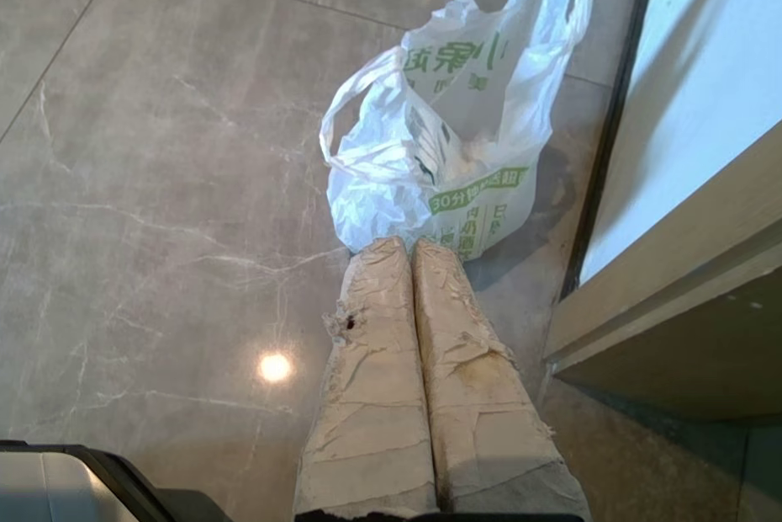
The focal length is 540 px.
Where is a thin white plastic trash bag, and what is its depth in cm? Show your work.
Location: (431, 174)
Edges: (348, 79), (546, 140)
Apparent size = √((546 - 348)² + (140 - 79)²) = 207 px
Physical size ≈ 20.7 cm
Depth = focal length · physical size / apparent size = 540 · 20.7 / 207 = 54.0 cm
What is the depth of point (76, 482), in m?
0.403
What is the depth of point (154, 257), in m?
0.737
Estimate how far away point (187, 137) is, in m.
0.797
